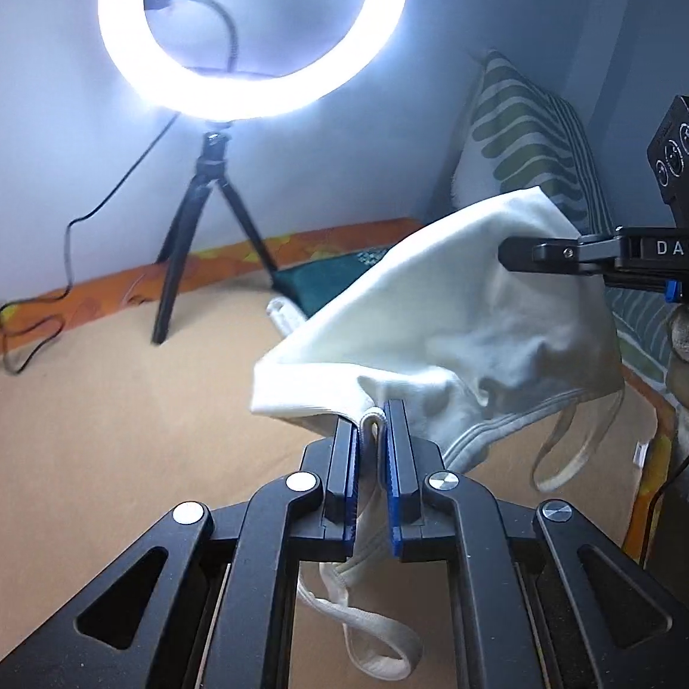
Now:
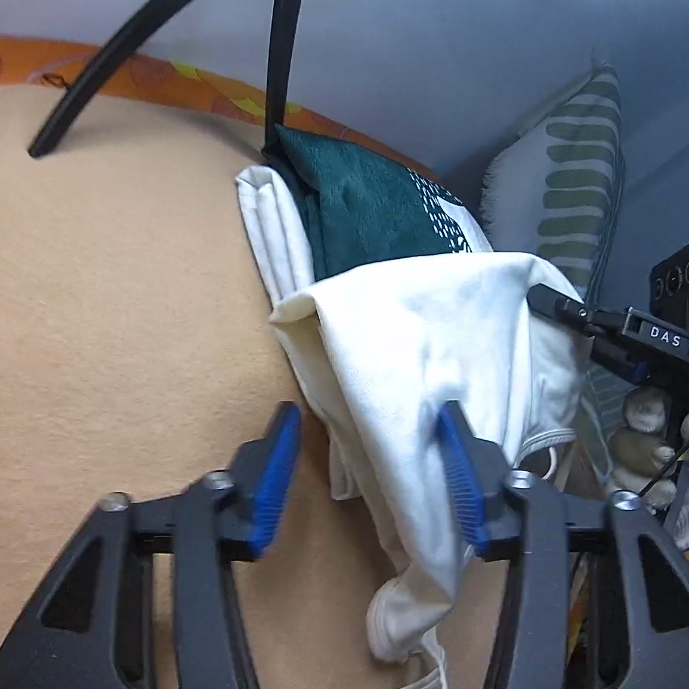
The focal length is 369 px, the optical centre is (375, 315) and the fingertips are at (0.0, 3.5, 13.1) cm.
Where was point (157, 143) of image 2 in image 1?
[218, 309]
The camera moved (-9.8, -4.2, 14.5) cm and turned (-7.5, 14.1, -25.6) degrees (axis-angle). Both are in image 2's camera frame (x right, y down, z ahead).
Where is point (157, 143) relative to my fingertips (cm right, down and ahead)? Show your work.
In image 1: (218, 309)
Lens distortion: too large to triangulate
Depth ≈ 16.8 cm
Right of the camera ≈ -12.5 cm
Down from the camera ≈ -9.9 cm
From the fingertips = (right, down, depth) - fingertips = (-12.5, -9.9, 16.8) - (0.0, 3.5, 13.1) = (-12.5, -13.4, 3.7) cm
Between the fingers? no
